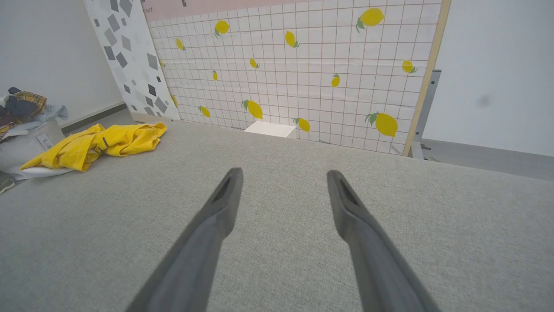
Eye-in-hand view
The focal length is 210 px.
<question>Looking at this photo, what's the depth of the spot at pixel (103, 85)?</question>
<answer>Approximately 1.650 m.</answer>
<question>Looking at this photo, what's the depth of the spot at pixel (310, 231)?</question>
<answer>Approximately 0.239 m.</answer>
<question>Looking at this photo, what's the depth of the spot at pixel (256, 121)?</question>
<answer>Approximately 1.055 m.</answer>
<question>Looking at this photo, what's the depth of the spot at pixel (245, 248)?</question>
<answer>Approximately 0.226 m.</answer>
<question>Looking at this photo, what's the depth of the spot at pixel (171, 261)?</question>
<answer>Approximately 0.066 m.</answer>
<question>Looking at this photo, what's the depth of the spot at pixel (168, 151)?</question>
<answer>Approximately 0.427 m.</answer>
